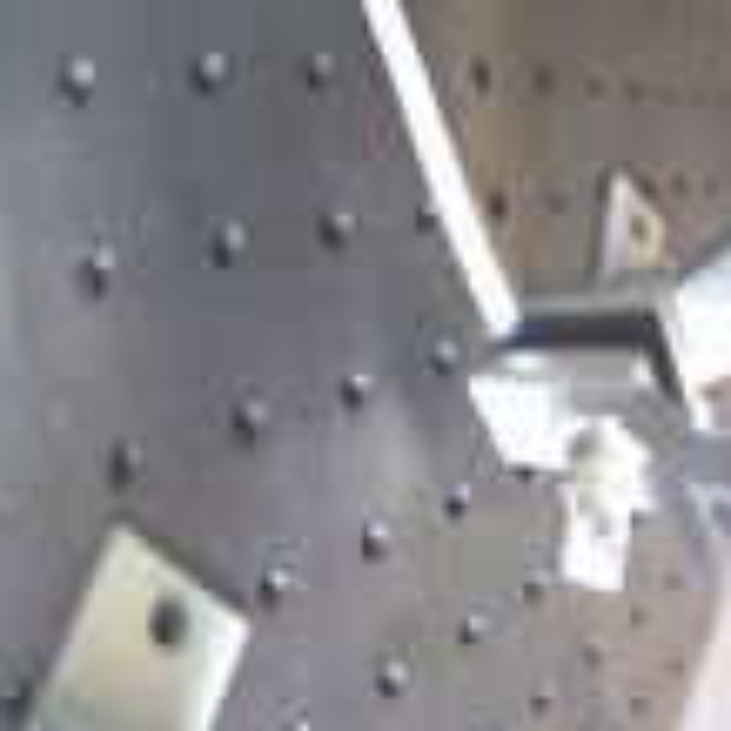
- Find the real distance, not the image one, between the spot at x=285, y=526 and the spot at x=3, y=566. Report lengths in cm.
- ~5.3cm
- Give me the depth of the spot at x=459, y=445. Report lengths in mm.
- The camera is 162mm from the spot at x=459, y=445.
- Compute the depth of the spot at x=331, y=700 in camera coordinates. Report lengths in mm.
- That's 139mm.
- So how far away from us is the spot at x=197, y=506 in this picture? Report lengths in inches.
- That's 4.8in.
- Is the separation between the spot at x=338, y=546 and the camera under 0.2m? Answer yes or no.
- Yes
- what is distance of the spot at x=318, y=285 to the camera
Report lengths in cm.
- Around 13.9cm.
